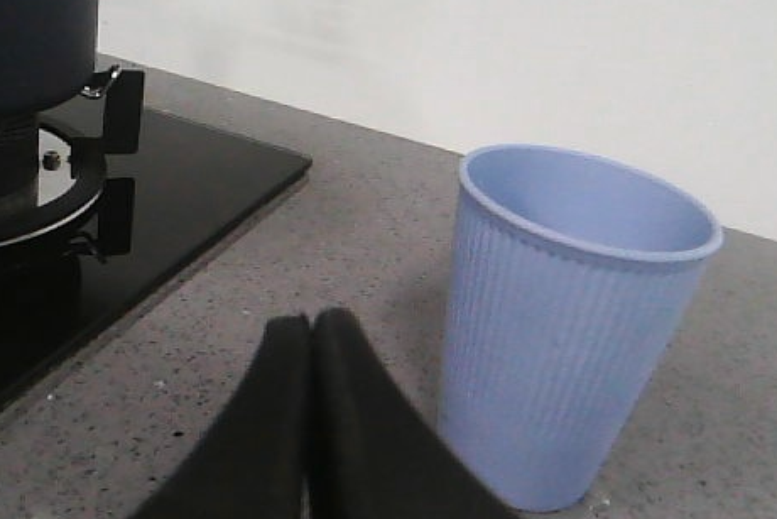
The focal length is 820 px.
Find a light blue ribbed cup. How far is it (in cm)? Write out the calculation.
Position in the image: (581, 252)
Endpoints: (454, 273), (648, 374)
Size in the image = √((648 − 454)² + (374 − 273)²) = 219 px
True size ≈ 6.7 cm
Distance from the camera = focal length × true size ÷ size in the image = 820 × 6.7 ÷ 219 = 25.1 cm
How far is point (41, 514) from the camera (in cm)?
25.4
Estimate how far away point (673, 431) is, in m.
0.339
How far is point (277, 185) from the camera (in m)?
0.492
